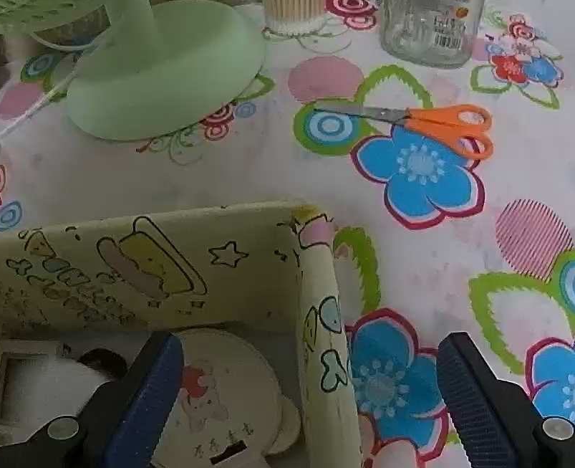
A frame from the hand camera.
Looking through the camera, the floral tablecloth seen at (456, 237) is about 23.9cm away.
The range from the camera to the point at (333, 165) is 27.3cm.
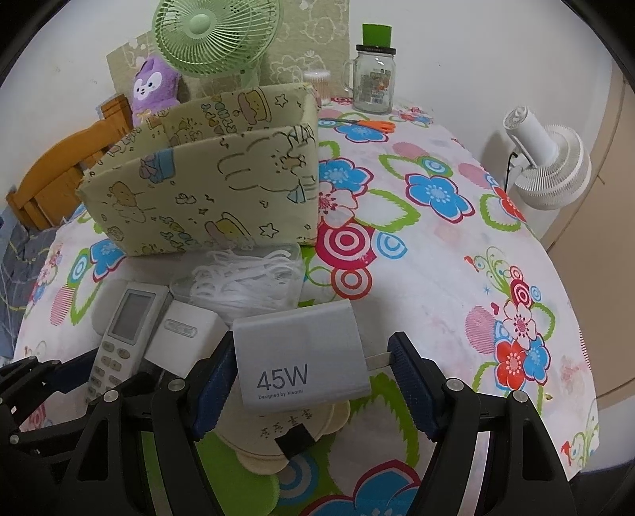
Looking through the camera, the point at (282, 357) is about 9.6cm away.
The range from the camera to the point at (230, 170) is 12.8cm.
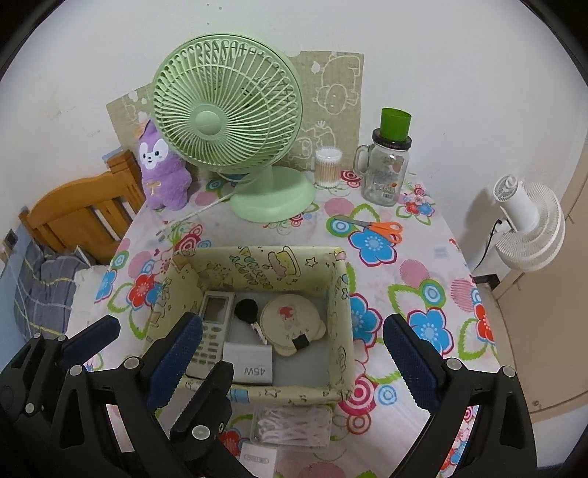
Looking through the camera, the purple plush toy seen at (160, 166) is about 38.7cm away.
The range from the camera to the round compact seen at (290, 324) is 26.6cm.
